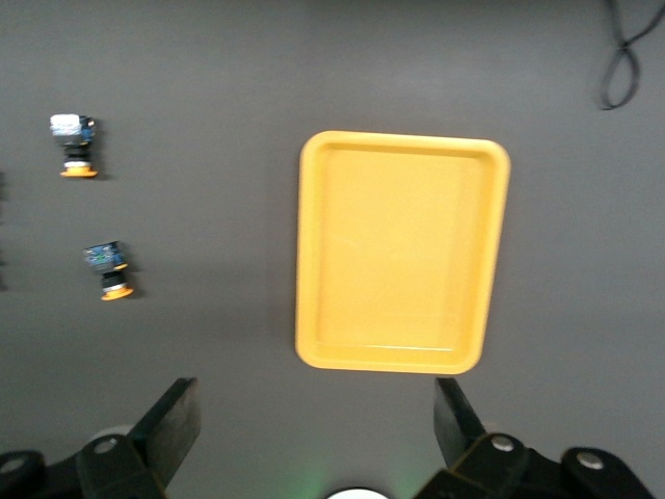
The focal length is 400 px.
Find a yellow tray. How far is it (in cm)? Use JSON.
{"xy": [399, 251], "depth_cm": 56.9}
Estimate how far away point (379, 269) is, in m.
0.577
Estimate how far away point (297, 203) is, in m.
0.555
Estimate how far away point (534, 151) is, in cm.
53.3
